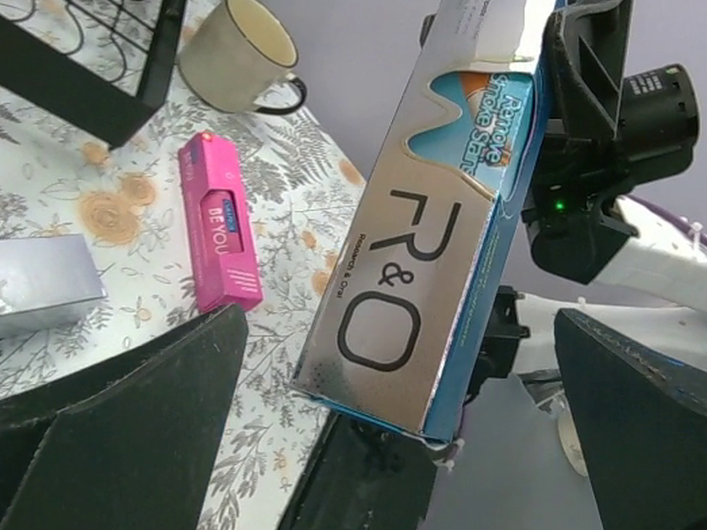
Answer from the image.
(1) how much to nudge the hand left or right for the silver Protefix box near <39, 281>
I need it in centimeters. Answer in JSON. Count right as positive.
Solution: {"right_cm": -19.5}
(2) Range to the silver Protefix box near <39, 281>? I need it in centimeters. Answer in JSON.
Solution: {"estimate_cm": 28.2}
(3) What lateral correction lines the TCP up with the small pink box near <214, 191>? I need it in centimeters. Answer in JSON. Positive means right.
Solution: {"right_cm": -15.6}
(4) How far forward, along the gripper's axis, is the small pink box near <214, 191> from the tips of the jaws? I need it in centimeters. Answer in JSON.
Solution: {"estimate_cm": 23.6}
